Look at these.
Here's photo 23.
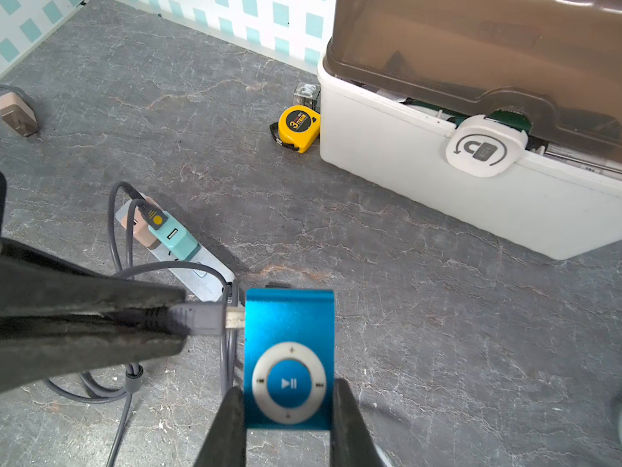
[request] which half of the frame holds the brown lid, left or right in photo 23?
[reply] right
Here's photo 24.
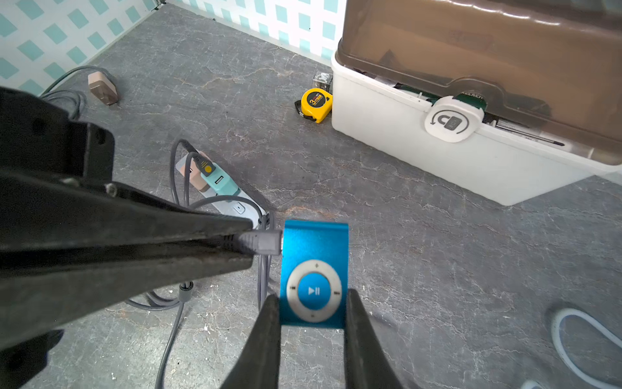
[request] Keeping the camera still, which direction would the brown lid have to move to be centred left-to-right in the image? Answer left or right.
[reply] left
